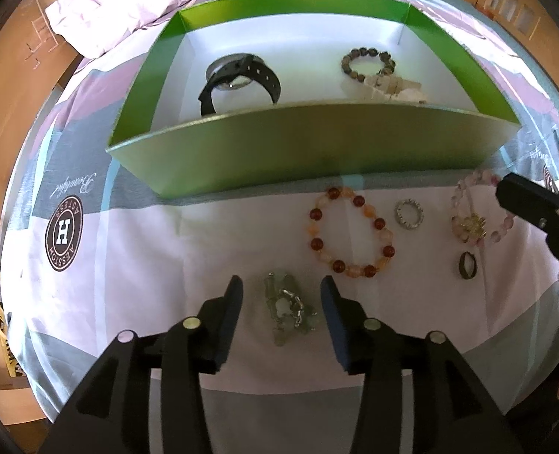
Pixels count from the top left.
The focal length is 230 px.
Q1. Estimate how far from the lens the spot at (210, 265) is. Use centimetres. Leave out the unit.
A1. 14.4

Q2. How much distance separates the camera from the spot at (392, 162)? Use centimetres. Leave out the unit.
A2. 13.9

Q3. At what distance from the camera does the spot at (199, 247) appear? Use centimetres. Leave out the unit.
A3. 14.8

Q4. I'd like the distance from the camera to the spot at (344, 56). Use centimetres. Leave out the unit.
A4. 18.7

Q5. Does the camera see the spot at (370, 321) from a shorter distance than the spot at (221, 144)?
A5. yep

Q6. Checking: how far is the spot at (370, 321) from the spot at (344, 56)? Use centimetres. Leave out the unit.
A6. 24.9

